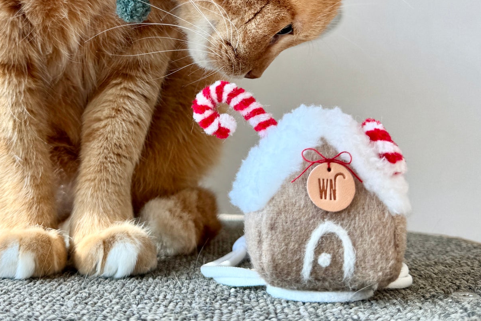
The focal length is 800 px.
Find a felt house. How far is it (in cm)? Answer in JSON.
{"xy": [323, 205], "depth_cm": 36.1}
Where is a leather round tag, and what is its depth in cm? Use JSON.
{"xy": [331, 186], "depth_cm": 36.4}
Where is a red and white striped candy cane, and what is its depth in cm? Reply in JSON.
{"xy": [235, 102], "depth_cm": 40.4}
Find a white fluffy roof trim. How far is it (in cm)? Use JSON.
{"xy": [290, 158], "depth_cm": 37.4}
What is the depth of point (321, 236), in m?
0.36
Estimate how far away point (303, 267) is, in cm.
36.4
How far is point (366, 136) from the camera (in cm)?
38.3
